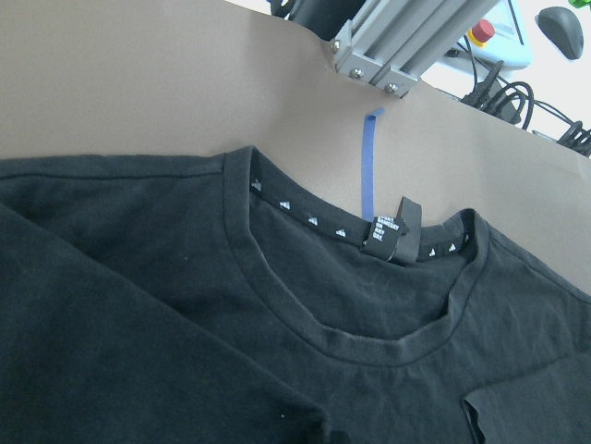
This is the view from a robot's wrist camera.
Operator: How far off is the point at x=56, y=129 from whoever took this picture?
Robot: 22 centimeters or so.
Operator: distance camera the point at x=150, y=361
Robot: The camera is 20 centimeters from the point at x=150, y=361.
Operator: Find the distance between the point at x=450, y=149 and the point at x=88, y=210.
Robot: Roughly 28 centimeters in a straight line.
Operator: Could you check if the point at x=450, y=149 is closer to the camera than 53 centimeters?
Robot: yep
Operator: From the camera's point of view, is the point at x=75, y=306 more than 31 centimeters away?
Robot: nope
